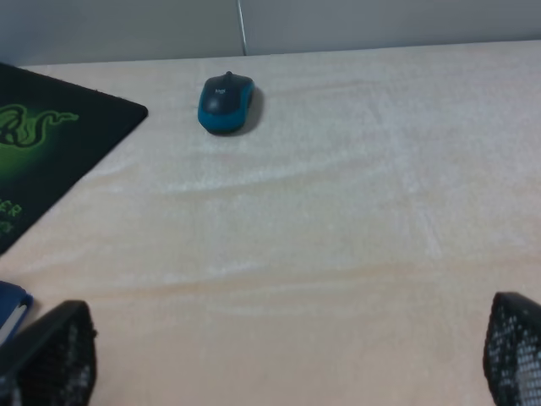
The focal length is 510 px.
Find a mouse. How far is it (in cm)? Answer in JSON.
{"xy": [226, 95], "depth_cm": 55.0}
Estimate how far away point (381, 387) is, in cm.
36.0
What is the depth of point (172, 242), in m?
0.467
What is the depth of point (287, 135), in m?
0.555
